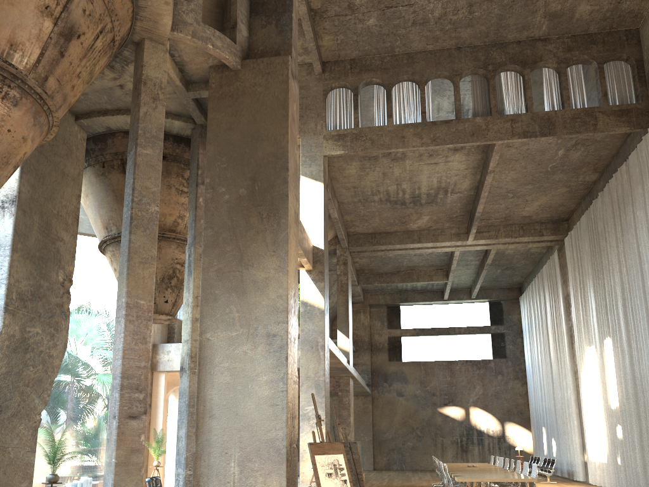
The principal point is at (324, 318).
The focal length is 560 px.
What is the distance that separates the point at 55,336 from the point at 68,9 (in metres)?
4.27

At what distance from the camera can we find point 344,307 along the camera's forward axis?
21.1 meters

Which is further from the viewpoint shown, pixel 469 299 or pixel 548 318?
pixel 469 299

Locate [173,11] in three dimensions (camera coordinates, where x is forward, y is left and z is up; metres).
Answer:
(6.72, 1.82, 3.71)

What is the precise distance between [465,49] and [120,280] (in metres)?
12.1

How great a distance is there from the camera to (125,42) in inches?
267

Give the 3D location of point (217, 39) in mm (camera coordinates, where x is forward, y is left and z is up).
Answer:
(7000, 1350, 3507)

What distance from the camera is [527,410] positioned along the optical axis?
2830 cm

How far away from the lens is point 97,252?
2277 inches

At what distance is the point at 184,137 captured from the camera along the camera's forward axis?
896cm

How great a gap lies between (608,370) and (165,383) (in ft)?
41.5

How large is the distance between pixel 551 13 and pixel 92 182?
11.4 m

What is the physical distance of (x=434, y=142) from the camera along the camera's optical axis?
14.1 m

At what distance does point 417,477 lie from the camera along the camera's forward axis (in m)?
23.1

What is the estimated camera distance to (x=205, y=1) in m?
9.14

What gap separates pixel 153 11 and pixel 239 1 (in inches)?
62.4

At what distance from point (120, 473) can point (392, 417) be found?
24.5 metres

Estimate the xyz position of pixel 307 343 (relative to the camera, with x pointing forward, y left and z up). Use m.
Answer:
(13.49, 0.42, -0.59)

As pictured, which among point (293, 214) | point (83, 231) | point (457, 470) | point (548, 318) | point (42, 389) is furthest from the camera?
point (548, 318)

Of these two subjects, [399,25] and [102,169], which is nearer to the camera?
[102,169]

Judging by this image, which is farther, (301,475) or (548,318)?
(548,318)

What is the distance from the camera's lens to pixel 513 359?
2893 cm

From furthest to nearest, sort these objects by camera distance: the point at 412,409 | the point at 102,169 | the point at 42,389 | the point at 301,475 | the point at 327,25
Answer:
1. the point at 412,409
2. the point at 327,25
3. the point at 301,475
4. the point at 102,169
5. the point at 42,389
